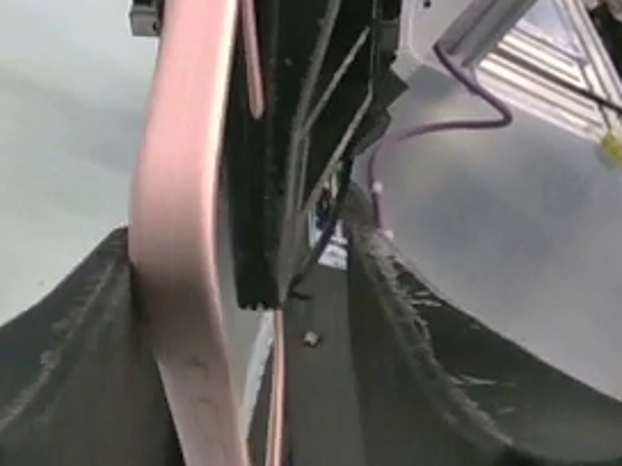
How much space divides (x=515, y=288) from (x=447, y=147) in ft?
0.51

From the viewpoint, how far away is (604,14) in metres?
1.47

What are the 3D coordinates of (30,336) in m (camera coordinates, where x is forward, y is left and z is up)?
(0.102, 0.032, -0.012)

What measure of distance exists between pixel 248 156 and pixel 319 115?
0.04m

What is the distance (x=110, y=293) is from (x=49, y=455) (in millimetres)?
33

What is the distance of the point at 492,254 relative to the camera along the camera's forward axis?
2.511 feet

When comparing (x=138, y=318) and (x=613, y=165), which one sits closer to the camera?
(x=138, y=318)

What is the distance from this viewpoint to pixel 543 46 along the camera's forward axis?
1.11 m

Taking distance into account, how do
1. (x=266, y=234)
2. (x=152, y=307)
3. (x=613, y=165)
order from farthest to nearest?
(x=613, y=165) > (x=266, y=234) > (x=152, y=307)

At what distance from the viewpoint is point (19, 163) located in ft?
1.78

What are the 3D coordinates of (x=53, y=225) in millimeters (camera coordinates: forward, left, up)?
(531, 154, 5)

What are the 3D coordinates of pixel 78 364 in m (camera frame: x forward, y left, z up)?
(0.112, 0.029, -0.016)

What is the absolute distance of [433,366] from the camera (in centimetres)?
9.0

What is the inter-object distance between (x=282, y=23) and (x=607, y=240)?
0.74 meters

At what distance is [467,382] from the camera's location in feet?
0.28

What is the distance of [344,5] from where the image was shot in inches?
9.05

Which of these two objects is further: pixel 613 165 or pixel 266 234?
pixel 613 165

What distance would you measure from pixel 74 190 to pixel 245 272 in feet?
1.22

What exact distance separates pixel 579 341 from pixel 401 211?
0.18 meters

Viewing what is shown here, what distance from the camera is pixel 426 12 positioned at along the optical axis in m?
0.53

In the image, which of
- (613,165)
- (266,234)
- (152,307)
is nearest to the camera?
(152,307)

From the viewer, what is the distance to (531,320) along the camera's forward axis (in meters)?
0.74
